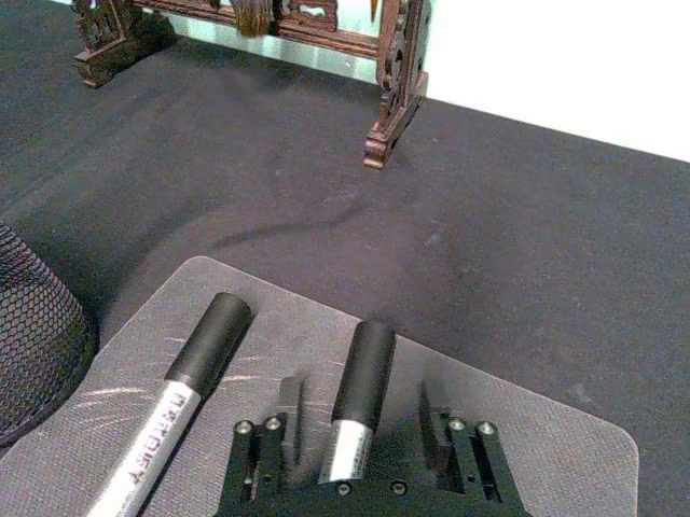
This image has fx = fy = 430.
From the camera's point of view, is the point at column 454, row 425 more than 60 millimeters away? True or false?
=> true
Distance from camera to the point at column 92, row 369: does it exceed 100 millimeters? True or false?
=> true
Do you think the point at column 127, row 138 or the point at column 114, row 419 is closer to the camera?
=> the point at column 114, row 419
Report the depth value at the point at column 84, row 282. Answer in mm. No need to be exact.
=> 224 millimeters
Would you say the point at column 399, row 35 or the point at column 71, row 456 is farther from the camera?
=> the point at column 399, row 35
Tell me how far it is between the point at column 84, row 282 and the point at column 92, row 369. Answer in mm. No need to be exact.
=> 55 millimeters
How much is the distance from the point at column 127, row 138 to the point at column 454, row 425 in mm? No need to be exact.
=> 291 millimeters
